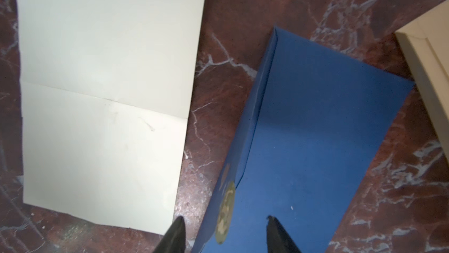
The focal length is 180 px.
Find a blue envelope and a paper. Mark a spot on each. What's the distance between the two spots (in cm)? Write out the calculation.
Blue envelope: at (323, 105), depth ~ 13.9 cm
Paper: at (109, 18), depth ~ 13.7 cm
Difference in the image plane ~ 17.6 cm
Depth difference = 13.9 - 13.7 = 0.2 cm
Total distance = sqrt(difference in the image plane**2 + depth difference**2) = sqrt(17.6**2 + 0.2**2) = 17.6 cm
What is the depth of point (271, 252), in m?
0.09
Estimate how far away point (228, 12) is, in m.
0.13
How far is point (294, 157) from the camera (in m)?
0.15
